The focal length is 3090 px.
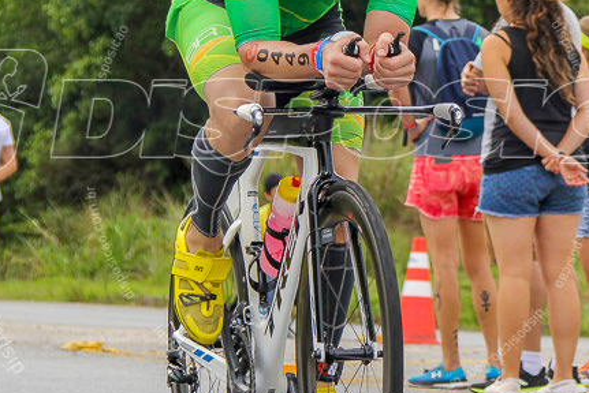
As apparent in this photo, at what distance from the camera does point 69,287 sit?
3957cm

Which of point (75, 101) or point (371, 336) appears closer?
point (371, 336)

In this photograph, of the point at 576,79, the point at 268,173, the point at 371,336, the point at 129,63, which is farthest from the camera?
the point at 129,63

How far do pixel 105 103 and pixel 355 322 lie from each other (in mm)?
49545

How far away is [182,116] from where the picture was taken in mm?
41518

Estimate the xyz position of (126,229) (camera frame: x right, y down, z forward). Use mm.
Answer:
(-2378, 473, 43832)

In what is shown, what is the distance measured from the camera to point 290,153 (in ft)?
31.2

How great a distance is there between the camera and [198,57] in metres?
9.79

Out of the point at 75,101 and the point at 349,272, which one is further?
the point at 75,101

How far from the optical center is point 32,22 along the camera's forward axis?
185ft

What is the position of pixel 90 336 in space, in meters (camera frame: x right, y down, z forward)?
(-1.60, 1.10, 24.34)

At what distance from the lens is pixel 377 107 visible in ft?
28.6

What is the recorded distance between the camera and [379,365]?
850 cm

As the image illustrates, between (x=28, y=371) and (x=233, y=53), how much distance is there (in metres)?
8.68

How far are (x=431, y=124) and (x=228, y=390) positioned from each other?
683cm

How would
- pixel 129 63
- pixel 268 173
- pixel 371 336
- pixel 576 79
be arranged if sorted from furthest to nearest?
1. pixel 129 63
2. pixel 576 79
3. pixel 268 173
4. pixel 371 336

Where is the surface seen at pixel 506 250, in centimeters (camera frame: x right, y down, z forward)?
(104, 26, 1513)

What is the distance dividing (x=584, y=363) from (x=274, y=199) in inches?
351

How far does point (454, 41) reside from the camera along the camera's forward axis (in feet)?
55.4

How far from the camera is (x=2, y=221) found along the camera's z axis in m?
57.9

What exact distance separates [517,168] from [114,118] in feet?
141

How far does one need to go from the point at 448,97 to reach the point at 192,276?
20.7 ft

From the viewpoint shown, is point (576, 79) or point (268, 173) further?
point (576, 79)
